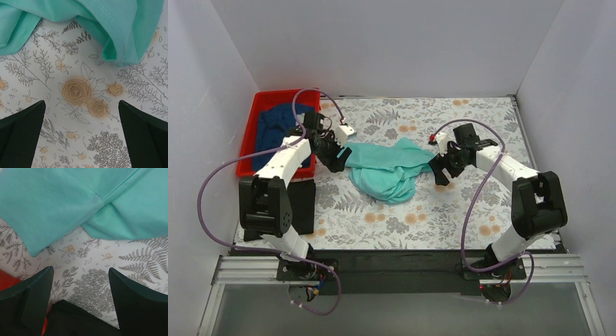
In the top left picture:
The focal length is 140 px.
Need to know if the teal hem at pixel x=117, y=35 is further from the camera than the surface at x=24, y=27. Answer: no
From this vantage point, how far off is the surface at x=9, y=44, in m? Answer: 0.178 meters
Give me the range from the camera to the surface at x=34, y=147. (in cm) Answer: 11.8 centimeters
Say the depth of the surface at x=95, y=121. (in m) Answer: 0.212 meters
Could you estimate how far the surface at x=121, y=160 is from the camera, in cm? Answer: 23.1 centimeters
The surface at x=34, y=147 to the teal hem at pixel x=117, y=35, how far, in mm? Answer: 126 millimeters
